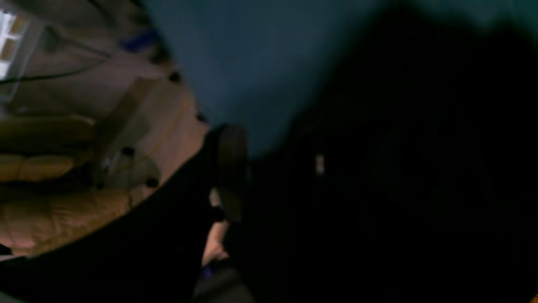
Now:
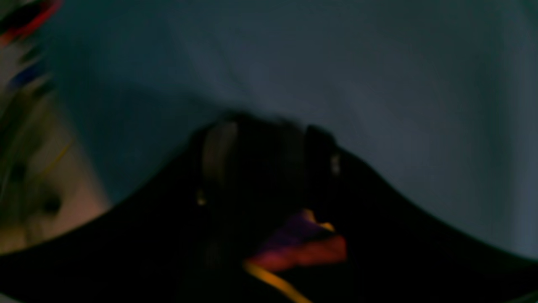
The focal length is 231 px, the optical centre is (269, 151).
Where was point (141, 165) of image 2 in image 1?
[260, 107]
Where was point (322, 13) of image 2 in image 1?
out of view
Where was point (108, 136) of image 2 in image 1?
[228, 81]
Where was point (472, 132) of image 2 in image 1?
out of view
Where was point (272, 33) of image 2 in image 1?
out of view
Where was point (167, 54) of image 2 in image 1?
out of view
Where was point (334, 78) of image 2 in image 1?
out of view
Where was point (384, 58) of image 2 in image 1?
out of view
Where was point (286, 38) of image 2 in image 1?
out of view
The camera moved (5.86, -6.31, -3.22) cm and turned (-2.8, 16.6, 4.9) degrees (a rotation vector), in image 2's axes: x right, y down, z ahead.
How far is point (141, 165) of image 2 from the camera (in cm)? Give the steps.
Same point in image 1: (260, 107)
Lens distortion: small
Without the rotation = (260, 107) rotated by (2.8, -16.6, -4.9) degrees = (185, 96)
Disparity in y = 96 - 165 = -69 px
Pixels from centre = 96 - 151 = -55 px
Depth = (focal length * move down - pixels from centre * move ahead) / disparity = (231 * (-6.31) - (-55) * (-3.22)) / (-69) = (-1457.61 - 177.1) / (-69) = -1634.71 / (-69) = 23.7 cm
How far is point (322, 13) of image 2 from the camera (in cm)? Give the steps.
Same point in image 1: out of view, so can't triangulate
Depth ≈ 20.6 cm
